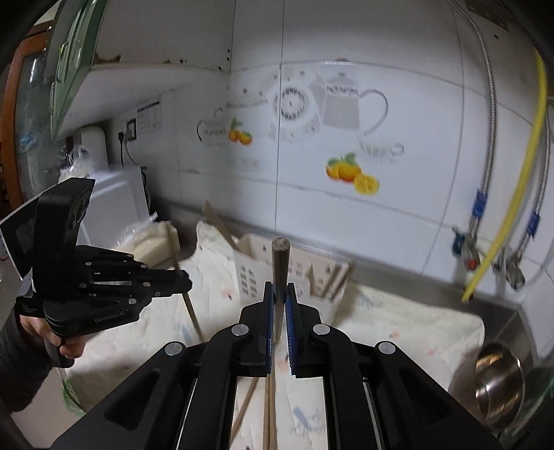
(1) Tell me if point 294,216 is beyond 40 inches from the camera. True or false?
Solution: false
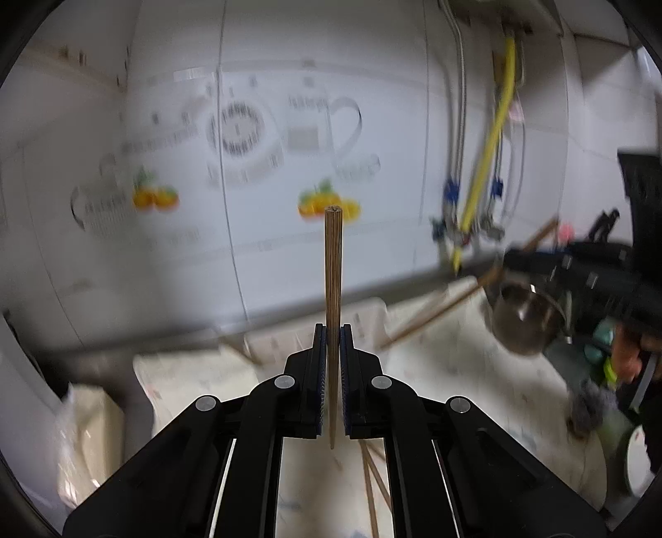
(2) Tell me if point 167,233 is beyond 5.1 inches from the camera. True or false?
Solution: true
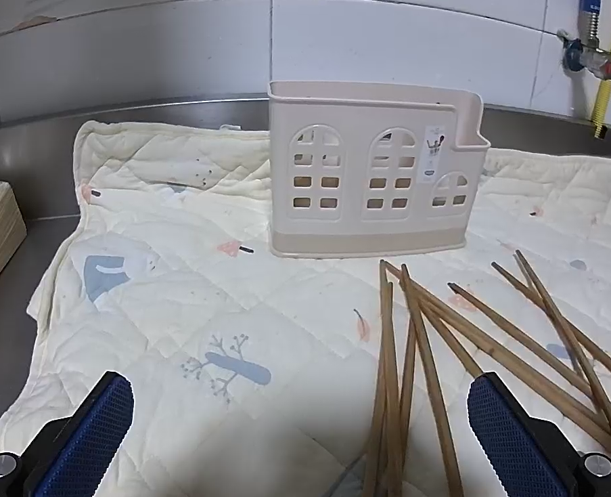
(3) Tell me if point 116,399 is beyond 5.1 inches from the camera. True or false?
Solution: false
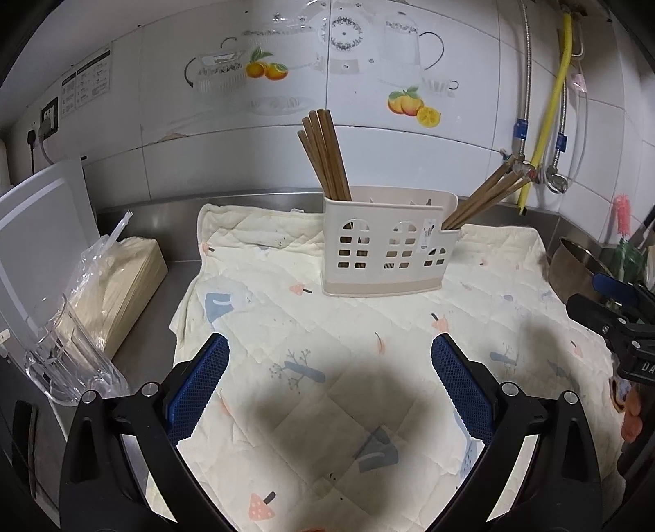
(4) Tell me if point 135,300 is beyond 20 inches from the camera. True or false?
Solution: false
